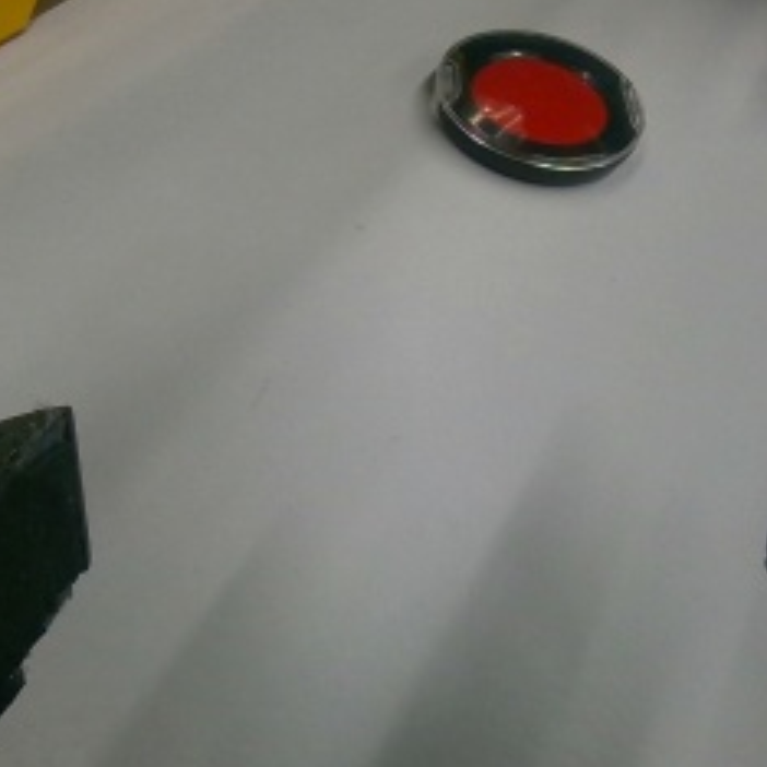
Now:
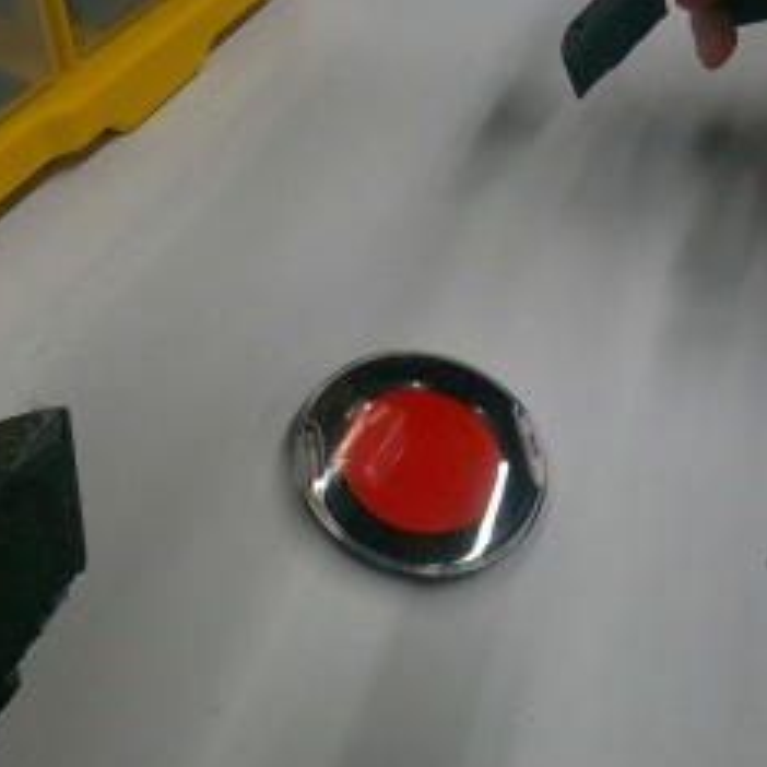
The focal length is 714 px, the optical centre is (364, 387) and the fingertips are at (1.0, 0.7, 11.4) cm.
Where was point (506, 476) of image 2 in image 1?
[609, 119]
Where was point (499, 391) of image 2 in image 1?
[609, 69]
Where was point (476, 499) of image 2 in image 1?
[582, 131]
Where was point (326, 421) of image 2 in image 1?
[462, 63]
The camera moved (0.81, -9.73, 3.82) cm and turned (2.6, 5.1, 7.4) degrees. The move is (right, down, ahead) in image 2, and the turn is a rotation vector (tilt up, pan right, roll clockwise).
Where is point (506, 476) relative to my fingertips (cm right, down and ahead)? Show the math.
In image 1: (609, 119)
Lens distortion: small
Without the rotation = (609, 119) rotated by (-2.6, -5.1, -7.4) degrees = (504, 137)
Parallax in y = 137 - 476 = -339 px
Pixels from centre = 137 - 387 = -250 px
Depth = (focal length * move down - pixels from centre * move ahead) / parallax = (714 * (-9.73) - (-250) * 3.82) / (-339) = (-6947.22 - (-955)) / (-339) = -5992.22 / (-339) = 17.7 cm
Right of the camera = (x - centre x) * depth / focal length = (506 - 364) * 17.7 / 714 = 3.5 cm
Down from the camera = (y - centre y) * depth / focal length = (476 - 387) * 17.7 / 714 = 2.2 cm
Offset = (right, down, depth) - fingertips = (3.5, 2.2, 17.7) - (1.0, 0.7, 11.4) = (2.5, 1.5, 6.3) cm
Between the fingers? no
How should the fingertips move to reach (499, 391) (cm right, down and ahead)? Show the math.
In image 1: (609, 69)
Lens distortion: small
Without the rotation = (609, 69) rotated by (-2.6, -5.1, -7.4) degrees = (497, 90)
Parallax in y = 90 - 391 = -301 px
Pixels from centre = 90 - 387 = -297 px
Depth = (focal length * move down - pixels from centre * move ahead) / parallax = (714 * (-9.73) - (-297) * 3.82) / (-301) = (-6947.22 - (-1134.54)) / (-301) = -5812.68 / (-301) = 19.3 cm
Right of the camera = (x - centre x) * depth / focal length = (499 - 364) * 19.3 / 714 = 3.6 cm
Down from the camera = (y - centre y) * depth / focal length = (391 - 387) * 19.3 / 714 = 0.1 cm
Offset = (right, down, depth) - fingertips = (3.6, 0.1, 19.3) - (1.0, 0.7, 11.4) = (2.6, -0.6, 7.9) cm
Between the fingers? no
